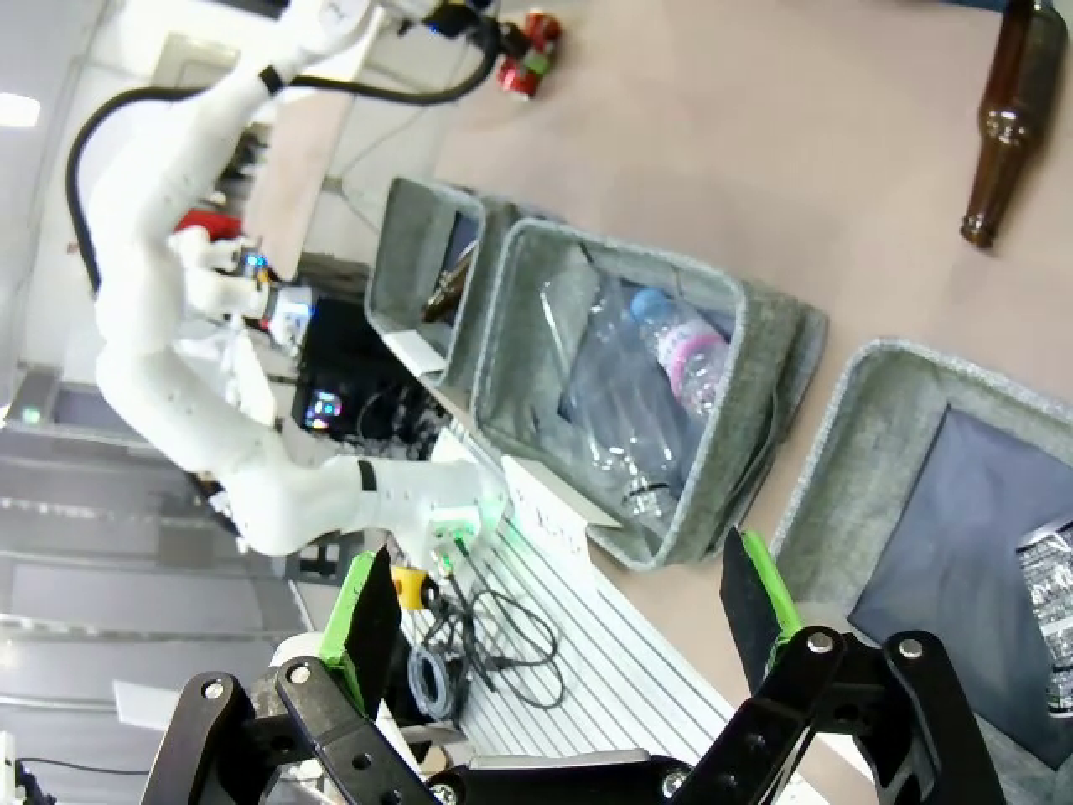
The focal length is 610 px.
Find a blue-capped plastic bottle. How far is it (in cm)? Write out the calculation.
Location: (691, 351)
Opposite edges: (660, 363), (716, 330)
Apparent size = √((716 − 660)² + (363 − 330)²) = 65 px
Real size ≈ 5.1 cm
Depth = focal length × real size / apparent size = 610 × 5.1 / 65 = 47.9 cm
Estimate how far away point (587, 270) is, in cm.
60.6
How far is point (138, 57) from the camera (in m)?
3.611
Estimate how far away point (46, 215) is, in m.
3.663
